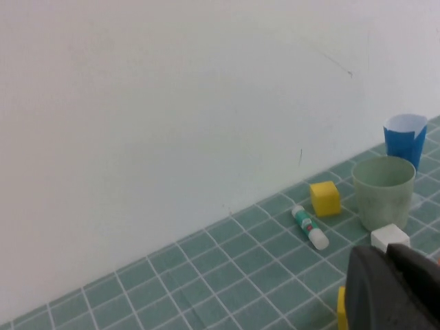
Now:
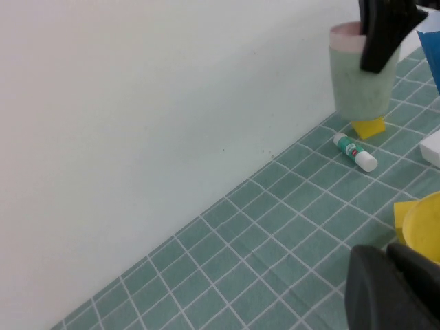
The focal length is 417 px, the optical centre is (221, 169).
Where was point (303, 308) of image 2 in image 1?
out of view
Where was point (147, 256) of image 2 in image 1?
[82, 288]
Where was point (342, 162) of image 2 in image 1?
[295, 234]
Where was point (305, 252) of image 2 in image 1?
[245, 318]
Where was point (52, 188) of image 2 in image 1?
[2, 198]
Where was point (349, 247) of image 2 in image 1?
[289, 322]
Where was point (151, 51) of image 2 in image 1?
[140, 88]
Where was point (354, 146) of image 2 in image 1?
[310, 221]
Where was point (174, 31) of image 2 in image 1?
[167, 75]
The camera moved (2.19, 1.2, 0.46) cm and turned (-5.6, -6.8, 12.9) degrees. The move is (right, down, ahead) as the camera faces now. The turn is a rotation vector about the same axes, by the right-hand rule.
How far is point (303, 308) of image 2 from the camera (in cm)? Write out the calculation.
Same point in image 1: out of view, so can't triangulate
Depth by eye ≈ 45.4 cm
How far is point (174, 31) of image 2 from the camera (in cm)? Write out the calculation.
Same point in image 1: (167, 75)
Lens distortion: small
Corrected for the turn = (167, 75) rotated by (5.6, 6.8, -12.9) degrees = (191, 42)
Shift in x = 191 - 174 = 17 px
Pixels from centre = 191 - 221 = -30 px
Depth = (focal length · move right - pixels from centre · move ahead) / shift = (417 · 2.19 - (-30) · 0.46) / 17 = (913.23 - (-13.8)) / 17 = 927.03 / 17 = 54.5 cm
